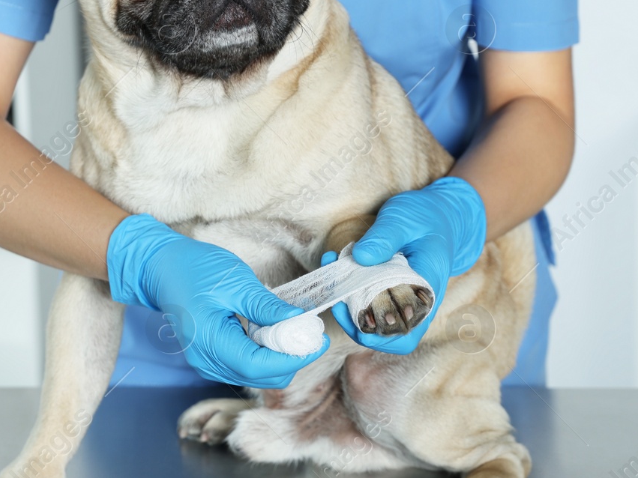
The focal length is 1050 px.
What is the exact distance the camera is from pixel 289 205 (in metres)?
1.45

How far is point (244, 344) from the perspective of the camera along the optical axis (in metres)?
1.28

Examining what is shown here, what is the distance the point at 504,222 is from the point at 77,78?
7.00 feet

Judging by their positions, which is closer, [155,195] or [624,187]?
[155,195]

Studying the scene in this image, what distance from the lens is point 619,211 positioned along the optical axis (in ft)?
11.6

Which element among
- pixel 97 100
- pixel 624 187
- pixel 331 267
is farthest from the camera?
pixel 624 187

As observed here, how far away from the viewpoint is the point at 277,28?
55.3 inches

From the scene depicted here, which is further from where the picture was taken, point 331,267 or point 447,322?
point 447,322

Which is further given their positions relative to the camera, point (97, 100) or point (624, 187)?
point (624, 187)

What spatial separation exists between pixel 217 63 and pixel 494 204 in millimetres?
479

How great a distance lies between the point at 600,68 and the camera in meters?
3.47

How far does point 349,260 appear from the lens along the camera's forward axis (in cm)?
131

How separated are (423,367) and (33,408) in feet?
2.23

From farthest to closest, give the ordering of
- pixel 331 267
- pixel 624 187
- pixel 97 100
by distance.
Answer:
pixel 624 187 → pixel 97 100 → pixel 331 267

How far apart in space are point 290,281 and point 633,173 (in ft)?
7.09

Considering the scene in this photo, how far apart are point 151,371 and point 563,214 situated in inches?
82.6

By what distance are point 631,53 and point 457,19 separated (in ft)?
6.08

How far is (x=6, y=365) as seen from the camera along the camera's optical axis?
373 cm

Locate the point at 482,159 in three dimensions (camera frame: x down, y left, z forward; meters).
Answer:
(-0.12, -0.26, 1.64)

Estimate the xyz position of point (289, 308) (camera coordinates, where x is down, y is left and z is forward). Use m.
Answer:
(0.08, 0.03, 1.24)

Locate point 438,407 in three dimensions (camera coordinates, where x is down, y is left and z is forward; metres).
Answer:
(0.24, -0.17, 1.51)

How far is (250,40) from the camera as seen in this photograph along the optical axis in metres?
1.40

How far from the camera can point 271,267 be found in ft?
5.11
